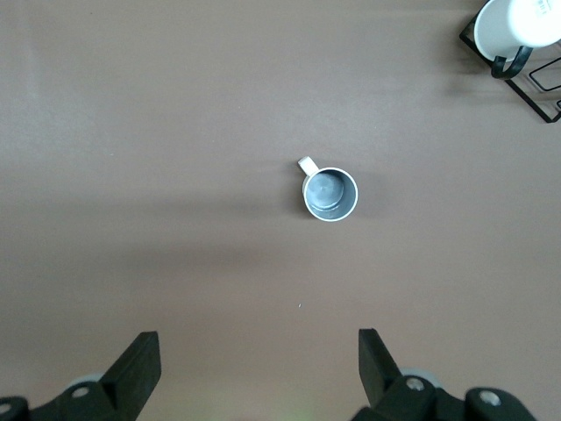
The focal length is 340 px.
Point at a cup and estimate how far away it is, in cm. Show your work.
Position in the image: (330, 190)
Opposite edges: (326, 167), (334, 221)
Apparent size = sqrt((334 - 326)^2 + (221 - 167)^2) = 55 px
Actual size: about 9.5 cm
Depth = focal length * actual size / apparent size = 340 * 9.5 / 55 = 58.7 cm
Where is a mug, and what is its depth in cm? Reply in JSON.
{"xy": [511, 28], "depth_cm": 43.3}
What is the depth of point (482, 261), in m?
0.634
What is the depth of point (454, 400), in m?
0.104
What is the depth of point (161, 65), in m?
0.581
